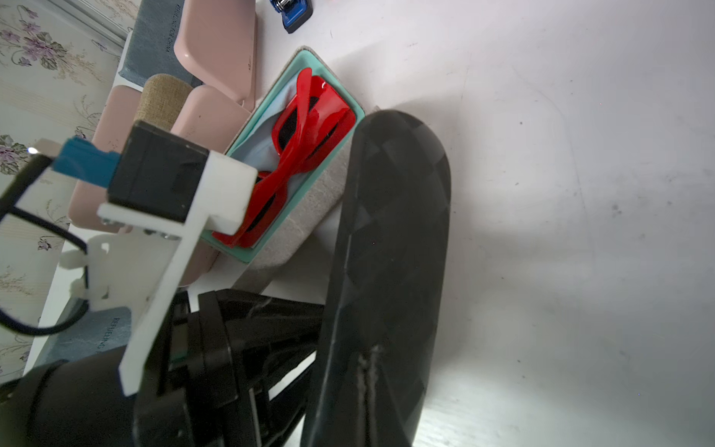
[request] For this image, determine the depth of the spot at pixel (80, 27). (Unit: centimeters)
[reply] About 56.8 cm.
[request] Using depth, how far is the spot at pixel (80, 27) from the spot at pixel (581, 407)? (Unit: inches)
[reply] About 38.4 in.
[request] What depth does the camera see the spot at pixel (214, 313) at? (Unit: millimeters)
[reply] About 120 mm.
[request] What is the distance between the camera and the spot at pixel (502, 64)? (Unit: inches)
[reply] About 6.5 in.
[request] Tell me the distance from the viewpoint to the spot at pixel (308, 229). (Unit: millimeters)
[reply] About 176 mm.
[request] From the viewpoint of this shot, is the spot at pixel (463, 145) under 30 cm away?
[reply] Yes.
